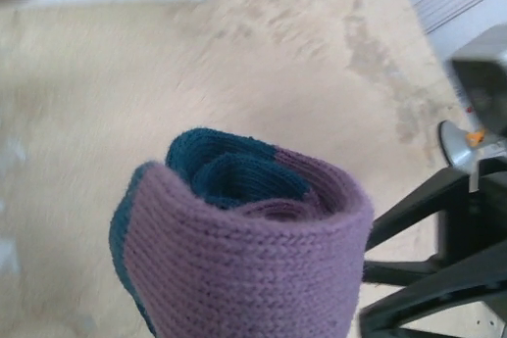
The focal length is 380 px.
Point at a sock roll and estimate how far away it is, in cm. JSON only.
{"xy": [250, 284], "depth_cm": 5.6}
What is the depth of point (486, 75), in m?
0.142
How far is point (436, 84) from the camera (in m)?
0.494
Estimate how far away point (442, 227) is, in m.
0.183
